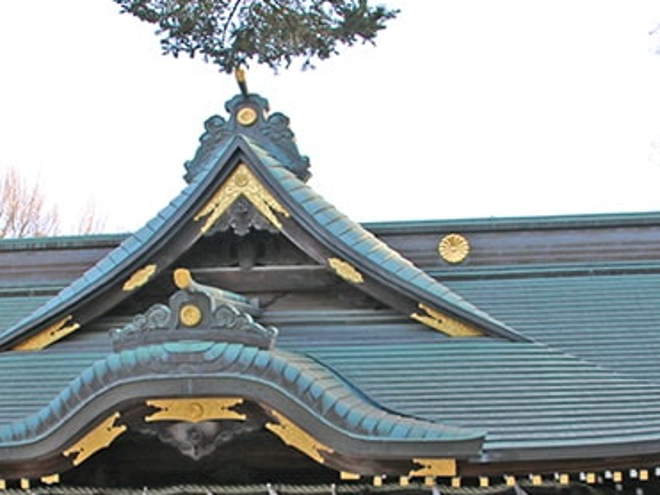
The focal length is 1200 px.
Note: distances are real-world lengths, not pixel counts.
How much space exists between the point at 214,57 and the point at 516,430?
4841 millimetres

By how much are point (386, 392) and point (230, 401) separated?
2.49m

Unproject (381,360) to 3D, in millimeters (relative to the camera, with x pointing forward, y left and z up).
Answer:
(14240, -610, -1342)

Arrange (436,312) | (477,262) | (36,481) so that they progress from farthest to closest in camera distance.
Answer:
(477,262) > (436,312) > (36,481)

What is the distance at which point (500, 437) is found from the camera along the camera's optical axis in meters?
11.8

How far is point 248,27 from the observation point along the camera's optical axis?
976cm

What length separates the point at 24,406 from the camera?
14204 millimetres

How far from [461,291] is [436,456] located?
24.3 feet

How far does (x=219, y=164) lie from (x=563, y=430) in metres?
5.45

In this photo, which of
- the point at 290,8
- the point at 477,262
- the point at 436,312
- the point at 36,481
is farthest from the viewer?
the point at 477,262

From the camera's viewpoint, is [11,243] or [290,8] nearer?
[290,8]

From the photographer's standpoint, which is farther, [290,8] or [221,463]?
[221,463]

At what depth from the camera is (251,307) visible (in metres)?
13.5

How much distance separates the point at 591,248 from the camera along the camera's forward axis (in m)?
18.8

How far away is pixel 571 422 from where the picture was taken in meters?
12.0

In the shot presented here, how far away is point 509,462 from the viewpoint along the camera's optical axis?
11205 millimetres

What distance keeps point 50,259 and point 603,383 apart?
965 centimetres

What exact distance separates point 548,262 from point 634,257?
4.28 feet

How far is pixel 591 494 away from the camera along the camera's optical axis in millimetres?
12144

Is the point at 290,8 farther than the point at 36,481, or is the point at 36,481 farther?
the point at 36,481

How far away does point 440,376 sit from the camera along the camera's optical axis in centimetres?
1374

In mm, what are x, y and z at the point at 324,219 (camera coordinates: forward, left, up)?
(14591, 68, 324)

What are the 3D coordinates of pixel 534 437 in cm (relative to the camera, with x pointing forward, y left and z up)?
(1168, -199, -185)
